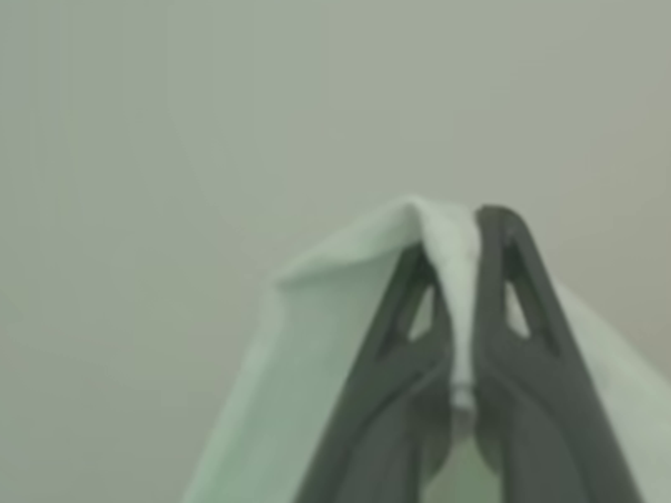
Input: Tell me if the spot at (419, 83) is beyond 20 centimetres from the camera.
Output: yes
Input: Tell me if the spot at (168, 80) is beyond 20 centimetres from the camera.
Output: yes
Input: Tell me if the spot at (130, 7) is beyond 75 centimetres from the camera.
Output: no
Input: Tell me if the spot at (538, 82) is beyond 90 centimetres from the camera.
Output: no
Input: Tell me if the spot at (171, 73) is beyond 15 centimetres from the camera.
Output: yes
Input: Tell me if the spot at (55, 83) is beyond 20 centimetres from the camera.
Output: yes
